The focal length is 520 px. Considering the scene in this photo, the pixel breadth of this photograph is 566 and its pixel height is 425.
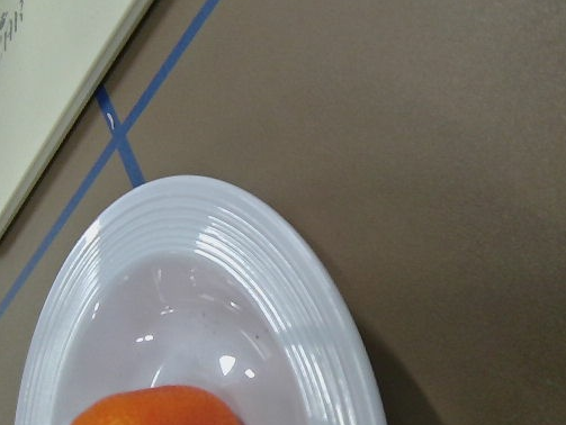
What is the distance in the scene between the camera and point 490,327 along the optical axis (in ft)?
0.505

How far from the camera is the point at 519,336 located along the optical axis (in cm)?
14.8

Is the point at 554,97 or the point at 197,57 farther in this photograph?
the point at 197,57

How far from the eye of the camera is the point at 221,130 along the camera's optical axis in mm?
260

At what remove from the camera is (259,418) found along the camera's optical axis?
0.181m

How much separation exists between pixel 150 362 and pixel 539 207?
165 mm

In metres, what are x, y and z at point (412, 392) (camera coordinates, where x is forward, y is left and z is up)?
(0.165, -0.042, -0.059)

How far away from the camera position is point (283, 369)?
17.7 centimetres

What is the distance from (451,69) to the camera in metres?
0.182

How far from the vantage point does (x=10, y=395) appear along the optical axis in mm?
349

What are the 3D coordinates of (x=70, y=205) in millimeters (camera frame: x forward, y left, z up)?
(347, 139, 5)

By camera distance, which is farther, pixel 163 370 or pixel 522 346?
pixel 163 370

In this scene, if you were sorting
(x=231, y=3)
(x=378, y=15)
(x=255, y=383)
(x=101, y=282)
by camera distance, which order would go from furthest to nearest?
(x=231, y=3)
(x=101, y=282)
(x=378, y=15)
(x=255, y=383)

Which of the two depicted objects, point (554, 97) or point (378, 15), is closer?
point (554, 97)

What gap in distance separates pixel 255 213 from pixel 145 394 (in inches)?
2.87

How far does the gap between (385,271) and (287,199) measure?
58mm

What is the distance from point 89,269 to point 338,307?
13.8 centimetres

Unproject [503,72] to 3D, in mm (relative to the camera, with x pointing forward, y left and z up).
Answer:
(169, -72, 46)

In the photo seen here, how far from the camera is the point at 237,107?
0.254 meters

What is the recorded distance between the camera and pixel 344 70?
0.215m

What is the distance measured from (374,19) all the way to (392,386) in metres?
0.141

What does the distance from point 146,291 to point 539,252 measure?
0.491 feet

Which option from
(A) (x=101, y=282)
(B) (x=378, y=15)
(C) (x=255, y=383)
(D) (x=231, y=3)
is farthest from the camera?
(D) (x=231, y=3)
